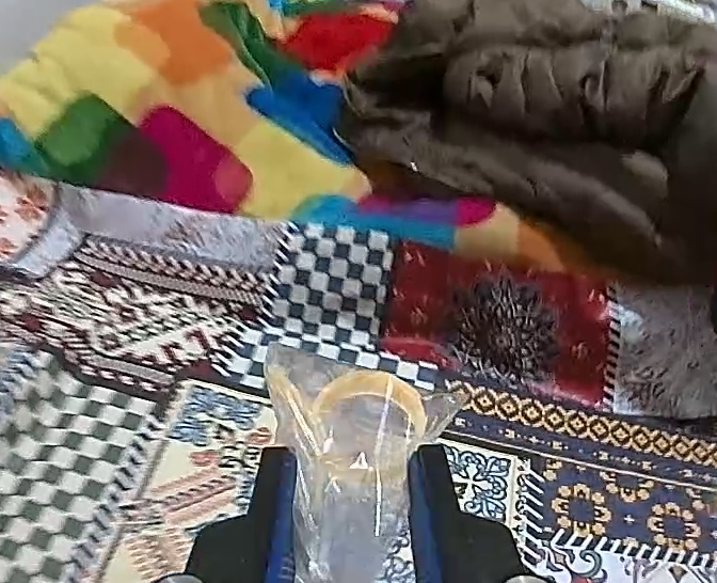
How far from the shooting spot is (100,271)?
589mm

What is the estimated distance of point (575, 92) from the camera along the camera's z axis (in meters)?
0.509

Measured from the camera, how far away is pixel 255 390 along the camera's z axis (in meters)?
0.440

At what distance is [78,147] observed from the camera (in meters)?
0.626

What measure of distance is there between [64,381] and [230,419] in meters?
0.120

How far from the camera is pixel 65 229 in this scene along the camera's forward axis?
616 millimetres

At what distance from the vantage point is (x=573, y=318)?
530 millimetres

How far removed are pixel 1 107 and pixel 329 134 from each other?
376mm

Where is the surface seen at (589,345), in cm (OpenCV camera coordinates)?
(19.5, 4.5, 52.9)

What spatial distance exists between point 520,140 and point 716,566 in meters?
0.388

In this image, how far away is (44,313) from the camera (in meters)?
0.463

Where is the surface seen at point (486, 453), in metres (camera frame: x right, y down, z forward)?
(0.084, 0.106, 0.419)

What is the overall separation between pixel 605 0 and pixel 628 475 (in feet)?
5.175

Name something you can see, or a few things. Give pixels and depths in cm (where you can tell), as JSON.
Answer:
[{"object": "brown padded jacket", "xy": [612, 150], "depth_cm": 51.3}, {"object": "patchwork bedspread", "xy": [15, 502], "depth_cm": 33.4}, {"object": "bright colour-block blanket", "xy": [164, 96], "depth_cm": 64.7}, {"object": "clear plastic wrapper", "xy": [356, 459]}]

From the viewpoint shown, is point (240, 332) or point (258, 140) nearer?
point (240, 332)

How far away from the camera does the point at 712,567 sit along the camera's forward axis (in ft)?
1.184

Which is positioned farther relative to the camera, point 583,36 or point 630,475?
point 583,36

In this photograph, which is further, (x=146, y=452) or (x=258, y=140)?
(x=258, y=140)
